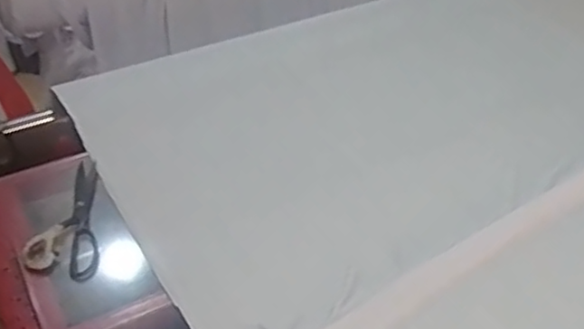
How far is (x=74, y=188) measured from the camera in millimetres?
1037

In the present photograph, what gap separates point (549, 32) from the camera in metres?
1.444

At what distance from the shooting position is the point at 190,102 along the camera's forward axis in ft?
3.890

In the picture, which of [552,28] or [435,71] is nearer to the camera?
[435,71]

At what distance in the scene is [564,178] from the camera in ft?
3.436

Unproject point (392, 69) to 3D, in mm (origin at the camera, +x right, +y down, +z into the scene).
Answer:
(187, -177, 1195)

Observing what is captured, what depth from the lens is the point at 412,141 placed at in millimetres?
1083

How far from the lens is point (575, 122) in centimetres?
117.4

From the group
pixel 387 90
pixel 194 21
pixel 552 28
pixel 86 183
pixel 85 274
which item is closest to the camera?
pixel 85 274

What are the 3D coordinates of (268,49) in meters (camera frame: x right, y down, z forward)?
(-0.045, -0.223, 1.242)

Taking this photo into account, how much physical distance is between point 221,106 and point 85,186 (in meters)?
0.288

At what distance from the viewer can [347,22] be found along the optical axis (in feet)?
4.293

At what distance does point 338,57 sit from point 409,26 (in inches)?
7.90

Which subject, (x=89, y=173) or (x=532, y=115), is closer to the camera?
(x=89, y=173)

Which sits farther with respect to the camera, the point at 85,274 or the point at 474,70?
the point at 474,70

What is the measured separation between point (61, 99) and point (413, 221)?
2.257 ft

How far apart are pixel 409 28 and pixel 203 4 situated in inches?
25.45

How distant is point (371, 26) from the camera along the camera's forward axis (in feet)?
4.224

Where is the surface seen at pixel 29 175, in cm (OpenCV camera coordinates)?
(-42.9, 1.8, 105.0)

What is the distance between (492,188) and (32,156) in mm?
773

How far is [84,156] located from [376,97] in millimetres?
507

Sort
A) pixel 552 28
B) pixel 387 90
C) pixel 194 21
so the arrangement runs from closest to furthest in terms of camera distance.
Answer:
pixel 387 90, pixel 552 28, pixel 194 21

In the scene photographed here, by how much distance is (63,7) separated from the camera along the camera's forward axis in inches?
61.36
